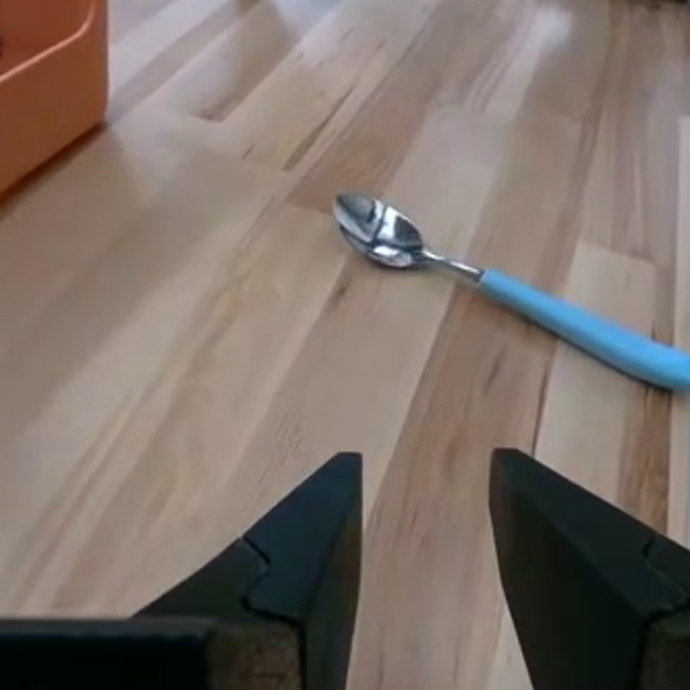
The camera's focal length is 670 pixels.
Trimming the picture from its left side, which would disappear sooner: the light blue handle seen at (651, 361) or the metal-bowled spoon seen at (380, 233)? the metal-bowled spoon
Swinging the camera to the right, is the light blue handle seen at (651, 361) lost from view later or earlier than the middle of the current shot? later
